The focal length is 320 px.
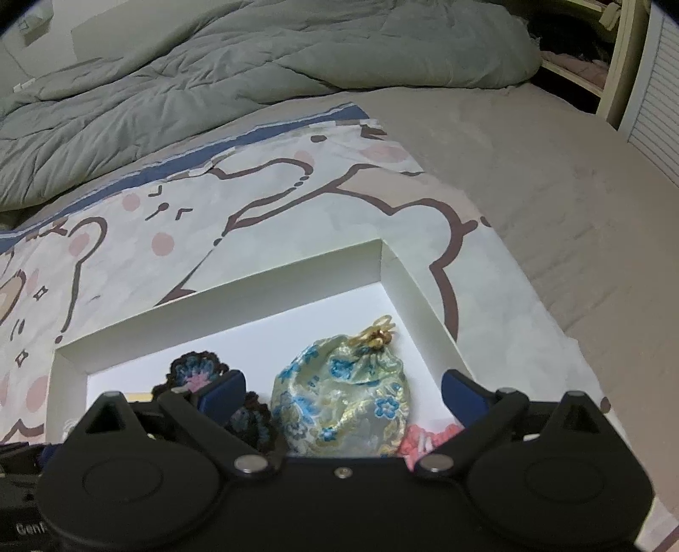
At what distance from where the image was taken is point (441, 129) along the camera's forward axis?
483 millimetres

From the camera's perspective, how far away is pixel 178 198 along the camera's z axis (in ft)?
1.233

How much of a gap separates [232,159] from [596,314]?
509 millimetres

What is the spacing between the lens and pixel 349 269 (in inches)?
10.11

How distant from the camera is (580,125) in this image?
1.727ft

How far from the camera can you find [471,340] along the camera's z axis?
0.234m

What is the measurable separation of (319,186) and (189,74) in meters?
0.496

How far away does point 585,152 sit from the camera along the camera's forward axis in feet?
1.491

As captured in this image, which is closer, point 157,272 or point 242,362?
point 242,362

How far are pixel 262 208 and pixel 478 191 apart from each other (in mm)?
279

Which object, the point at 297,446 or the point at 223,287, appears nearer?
the point at 297,446

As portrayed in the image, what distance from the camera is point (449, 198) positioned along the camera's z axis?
302 millimetres

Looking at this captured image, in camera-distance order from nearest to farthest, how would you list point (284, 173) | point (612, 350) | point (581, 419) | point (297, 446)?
1. point (581, 419)
2. point (297, 446)
3. point (612, 350)
4. point (284, 173)

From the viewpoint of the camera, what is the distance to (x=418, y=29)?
60.4cm

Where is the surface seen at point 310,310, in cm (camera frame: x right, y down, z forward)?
(-3.0, 1.3, 26.2)

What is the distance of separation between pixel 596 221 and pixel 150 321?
54.9 cm

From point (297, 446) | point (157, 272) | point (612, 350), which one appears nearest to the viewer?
point (297, 446)

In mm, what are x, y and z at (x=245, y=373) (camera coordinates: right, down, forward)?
(-78, 61, 230)

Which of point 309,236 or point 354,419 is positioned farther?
point 309,236

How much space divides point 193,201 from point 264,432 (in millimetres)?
326

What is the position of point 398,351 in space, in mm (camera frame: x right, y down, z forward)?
(40, 43, 237)

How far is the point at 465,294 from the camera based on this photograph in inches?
10.10

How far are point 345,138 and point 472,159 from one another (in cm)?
19.6
